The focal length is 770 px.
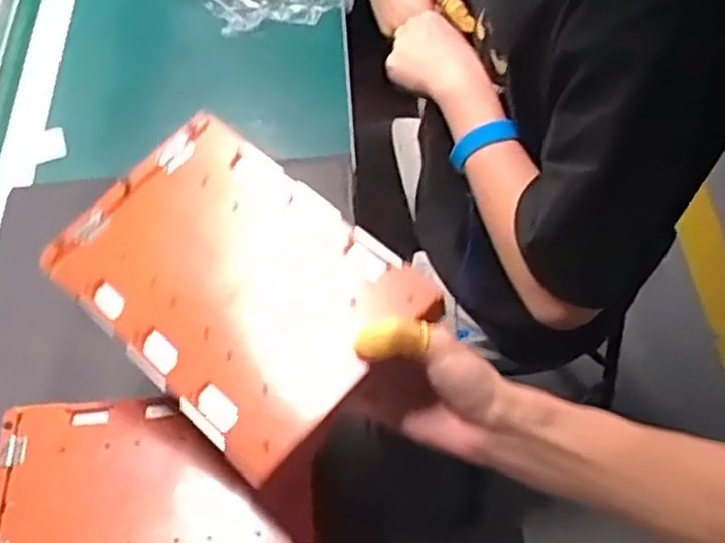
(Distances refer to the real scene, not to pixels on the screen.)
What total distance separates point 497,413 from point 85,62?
2.292ft

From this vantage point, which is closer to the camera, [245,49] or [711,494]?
[711,494]

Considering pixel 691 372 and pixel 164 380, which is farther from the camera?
pixel 691 372

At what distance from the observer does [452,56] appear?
70.5 cm

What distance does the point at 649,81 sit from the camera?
52.3 cm

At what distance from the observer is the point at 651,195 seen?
608mm

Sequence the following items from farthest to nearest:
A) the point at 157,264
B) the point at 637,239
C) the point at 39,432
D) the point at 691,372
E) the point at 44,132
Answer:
the point at 691,372
the point at 44,132
the point at 637,239
the point at 39,432
the point at 157,264

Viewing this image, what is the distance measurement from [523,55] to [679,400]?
58.68 inches

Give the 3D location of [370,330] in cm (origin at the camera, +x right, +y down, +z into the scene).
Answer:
(0.5, 3.8, 48.6)

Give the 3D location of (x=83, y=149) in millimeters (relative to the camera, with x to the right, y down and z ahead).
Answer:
(-319, -138, 884)

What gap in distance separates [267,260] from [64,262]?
152 millimetres

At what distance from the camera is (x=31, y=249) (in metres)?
0.76

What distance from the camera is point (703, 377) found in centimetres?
184.6

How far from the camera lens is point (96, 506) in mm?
570

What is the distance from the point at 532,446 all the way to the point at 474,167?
275mm

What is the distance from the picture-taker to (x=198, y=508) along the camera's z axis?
0.57 metres

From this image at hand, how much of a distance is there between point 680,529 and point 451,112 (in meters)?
0.39

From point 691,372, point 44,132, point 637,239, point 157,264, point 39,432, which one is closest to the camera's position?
point 157,264

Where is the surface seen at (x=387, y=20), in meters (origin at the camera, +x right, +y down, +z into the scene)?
(0.026, -0.257, 0.805)

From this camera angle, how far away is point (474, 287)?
86.3 cm

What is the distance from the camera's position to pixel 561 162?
0.60 meters

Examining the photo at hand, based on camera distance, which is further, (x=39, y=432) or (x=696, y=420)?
(x=696, y=420)

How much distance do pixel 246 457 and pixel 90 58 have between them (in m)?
0.64
